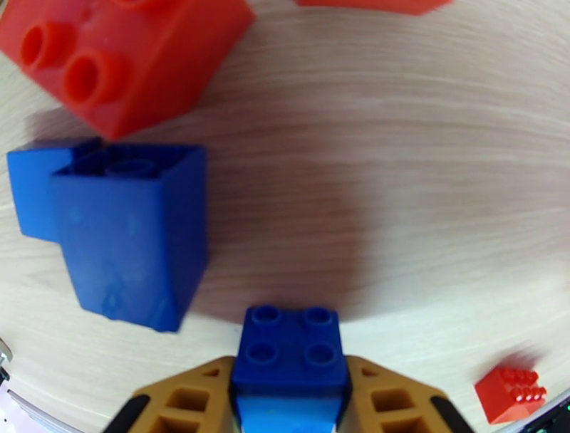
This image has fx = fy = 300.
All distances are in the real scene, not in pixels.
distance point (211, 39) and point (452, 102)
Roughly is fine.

Best guess: 65 mm.

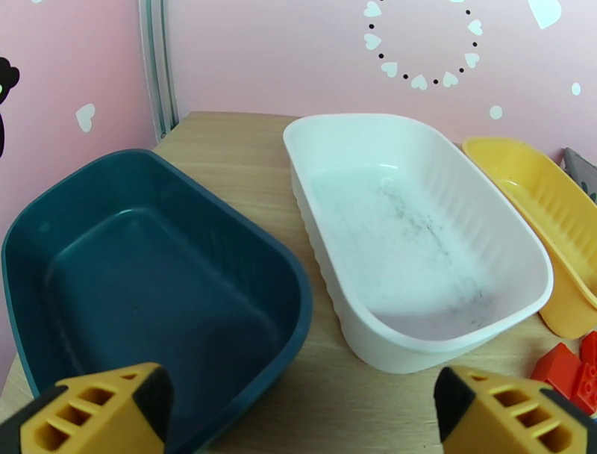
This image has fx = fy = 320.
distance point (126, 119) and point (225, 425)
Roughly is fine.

Best guess: 410 mm.

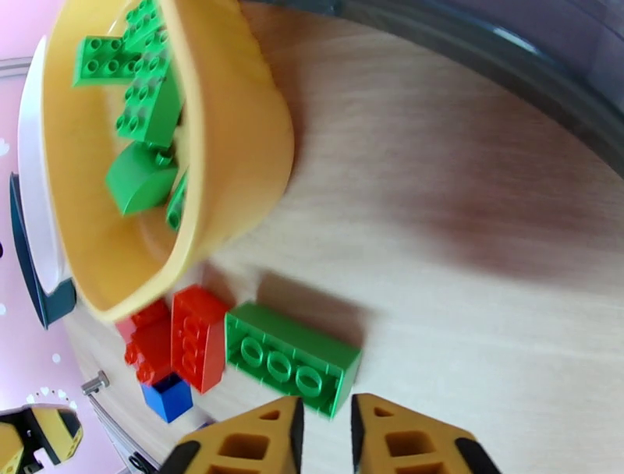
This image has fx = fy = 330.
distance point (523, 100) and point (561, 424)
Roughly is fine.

Best guess: 142 mm.

